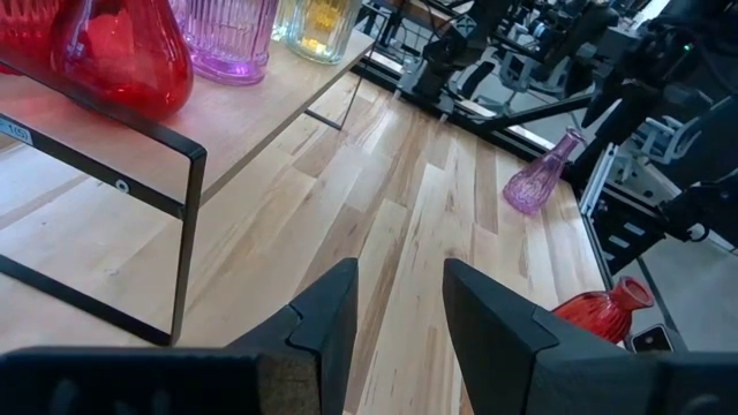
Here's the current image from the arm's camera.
Tell me if the red vase at (119, 50) is further right than the fingers.
no
Tell me if the vase lip at (631, 286) is further right than the fingers.
yes
How far in front of the tool tip does the red vase at (119, 50) sit along the tool axis, ignoring sideways offset? Tell me briefly.
Estimated 11.3 cm.
How much more must the gripper move forward for its fingers to be level with the vase lip at (631, 286)? Tell me briefly.
23.4 cm forward.
wrist cam: the vase lip at (631, 286) above or below the jaws' center line, how far
Answer in a sentence.
That's 14.7 cm down, gripper frame.
